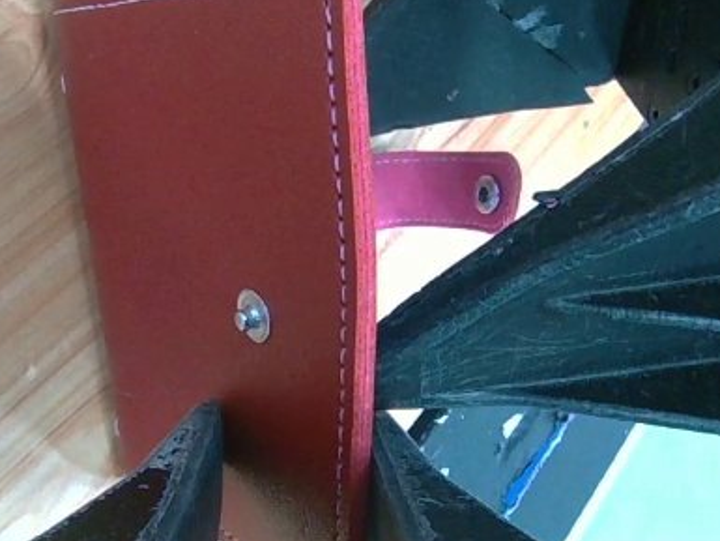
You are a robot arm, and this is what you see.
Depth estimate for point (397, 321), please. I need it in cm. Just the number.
12.8

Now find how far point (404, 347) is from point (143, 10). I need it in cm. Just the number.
6.7

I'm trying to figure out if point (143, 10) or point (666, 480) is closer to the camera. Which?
point (143, 10)

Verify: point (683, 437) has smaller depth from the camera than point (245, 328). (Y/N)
N

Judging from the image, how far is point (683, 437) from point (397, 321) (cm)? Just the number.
36.9

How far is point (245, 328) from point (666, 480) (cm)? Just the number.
37.4

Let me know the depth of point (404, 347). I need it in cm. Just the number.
12.4

